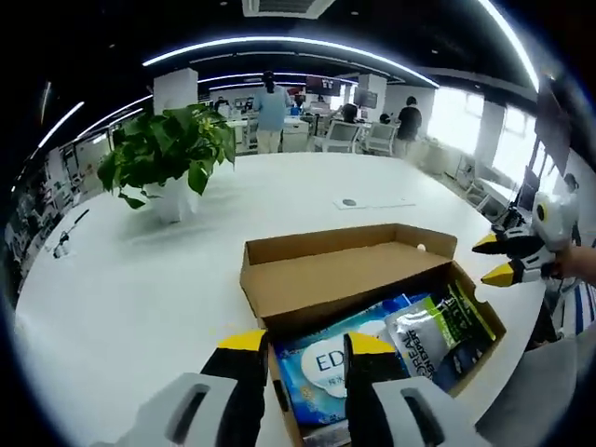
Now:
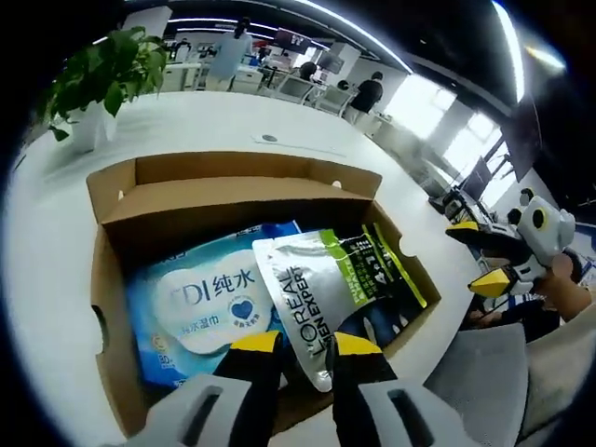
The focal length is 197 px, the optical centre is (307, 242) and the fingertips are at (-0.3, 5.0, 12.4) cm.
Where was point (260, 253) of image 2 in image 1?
[389, 324]
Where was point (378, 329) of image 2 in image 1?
[463, 362]
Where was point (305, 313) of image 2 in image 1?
[419, 359]
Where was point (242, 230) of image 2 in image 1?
[369, 307]
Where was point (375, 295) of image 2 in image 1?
[460, 338]
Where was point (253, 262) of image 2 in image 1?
[380, 329]
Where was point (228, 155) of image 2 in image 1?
[329, 234]
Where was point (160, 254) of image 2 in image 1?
[305, 331]
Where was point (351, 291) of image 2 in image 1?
[445, 339]
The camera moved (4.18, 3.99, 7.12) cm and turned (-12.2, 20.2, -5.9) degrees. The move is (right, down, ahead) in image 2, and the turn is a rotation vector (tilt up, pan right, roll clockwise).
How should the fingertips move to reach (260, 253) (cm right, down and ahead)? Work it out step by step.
In image 1: (389, 324)
Lens distortion: too large to triangulate
Depth ≈ 14.2 cm
Right of the camera = (x - centre x) · depth / focal length = (260 - 307) · 14.2 / 197 = -3.4 cm
Down from the camera = (y - centre y) · depth / focal length = (253 - 242) · 14.2 / 197 = 0.8 cm
From the fingertips = (right, down, depth) - fingertips = (-3.4, 0.8, 14.2) - (-0.3, 5.0, 12.4) = (-3.1, -4.2, 1.8) cm
Would closing now pinch that exact spot? no
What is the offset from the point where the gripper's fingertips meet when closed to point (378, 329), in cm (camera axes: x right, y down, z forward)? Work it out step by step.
In image 1: (463, 362)
Lens distortion: too large to triangulate
Depth ≈ 14.9 cm
Right of the camera ≈ 6.1 cm
Down from the camera ≈ 7.4 cm
From the fingertips = (right, down, depth) - fingertips = (6.1, 7.4, 14.9) - (-0.3, 5.0, 12.4) = (6.4, 2.4, 2.5) cm
Would closing now pinch that exact spot? no
